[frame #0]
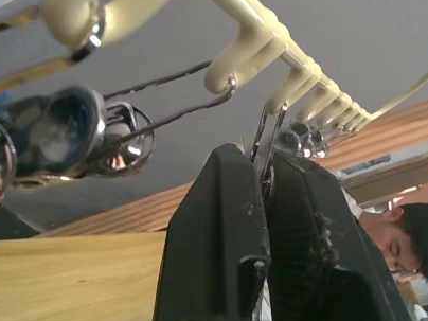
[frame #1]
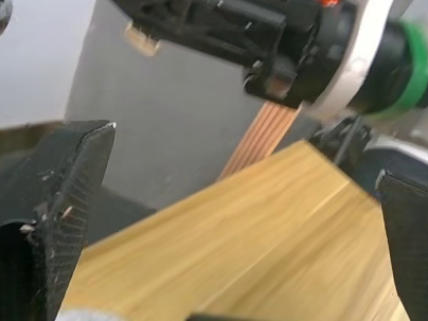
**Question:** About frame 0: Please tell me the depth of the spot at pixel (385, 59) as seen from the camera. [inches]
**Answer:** I'd say 22.4 inches.

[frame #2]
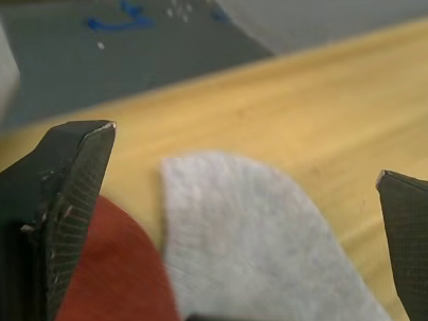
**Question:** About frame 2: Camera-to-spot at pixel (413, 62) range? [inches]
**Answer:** I'd estimate 11.9 inches.

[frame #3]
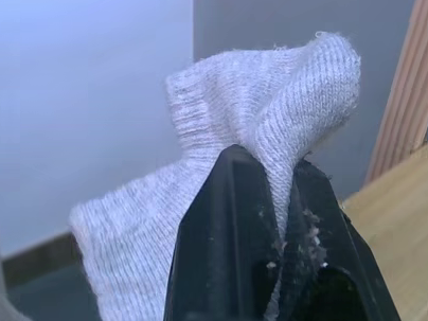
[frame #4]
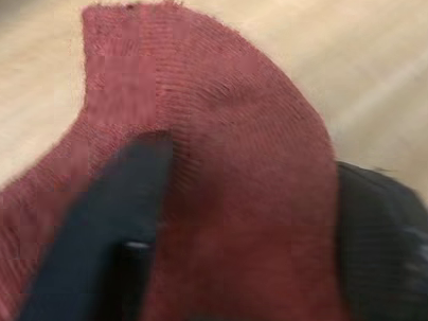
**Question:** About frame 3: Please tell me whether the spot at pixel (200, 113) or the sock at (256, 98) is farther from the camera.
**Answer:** The spot at pixel (200, 113) is further away.

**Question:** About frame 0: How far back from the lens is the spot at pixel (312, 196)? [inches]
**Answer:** I'd say 2.9 inches.

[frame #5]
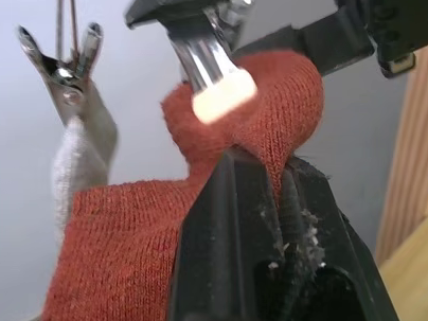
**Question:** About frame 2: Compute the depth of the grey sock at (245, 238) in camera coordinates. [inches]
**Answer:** Maybe 8.1 inches.

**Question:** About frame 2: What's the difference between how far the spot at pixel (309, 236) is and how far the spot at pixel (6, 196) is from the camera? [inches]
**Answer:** About 5.7 inches further away.

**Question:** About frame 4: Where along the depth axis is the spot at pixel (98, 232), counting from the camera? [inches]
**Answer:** 2.6 inches, roughly.

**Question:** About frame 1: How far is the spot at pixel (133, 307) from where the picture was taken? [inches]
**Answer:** The camera is 15.1 inches from the spot at pixel (133, 307).

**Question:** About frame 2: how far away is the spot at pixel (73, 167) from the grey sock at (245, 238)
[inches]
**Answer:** Roughly 5.6 inches.

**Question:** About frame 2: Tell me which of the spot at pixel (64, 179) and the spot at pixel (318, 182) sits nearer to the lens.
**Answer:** The closer one is the spot at pixel (64, 179).

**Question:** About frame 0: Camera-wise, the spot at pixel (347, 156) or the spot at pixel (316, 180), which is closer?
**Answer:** The closer one is the spot at pixel (316, 180).

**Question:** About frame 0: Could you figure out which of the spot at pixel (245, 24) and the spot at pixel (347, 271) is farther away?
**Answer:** The spot at pixel (245, 24) sits farther back.

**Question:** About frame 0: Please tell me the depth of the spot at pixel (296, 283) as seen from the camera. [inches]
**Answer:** About 2.7 inches.

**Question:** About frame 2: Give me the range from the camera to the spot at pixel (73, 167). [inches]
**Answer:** Around 3.0 inches.

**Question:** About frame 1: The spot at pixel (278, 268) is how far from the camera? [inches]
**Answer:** I'd say 18.2 inches.

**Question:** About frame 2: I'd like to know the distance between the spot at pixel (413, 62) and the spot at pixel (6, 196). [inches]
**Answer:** ~12.1 inches

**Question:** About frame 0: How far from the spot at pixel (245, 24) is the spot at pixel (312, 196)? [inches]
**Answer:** Somewhere around 1.5 inches.

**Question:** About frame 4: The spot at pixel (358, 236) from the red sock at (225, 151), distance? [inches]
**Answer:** About 1.4 inches.

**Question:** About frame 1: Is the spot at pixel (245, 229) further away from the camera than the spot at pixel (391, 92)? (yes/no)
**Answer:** yes

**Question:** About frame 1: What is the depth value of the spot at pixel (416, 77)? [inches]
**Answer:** Somewhere near 6.9 inches.

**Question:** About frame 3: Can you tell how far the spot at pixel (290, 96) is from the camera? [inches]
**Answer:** Around 3.3 inches.

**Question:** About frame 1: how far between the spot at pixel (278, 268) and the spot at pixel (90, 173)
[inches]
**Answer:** 16.1 inches or so.

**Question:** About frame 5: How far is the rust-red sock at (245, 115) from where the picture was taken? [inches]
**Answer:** 4.1 inches.

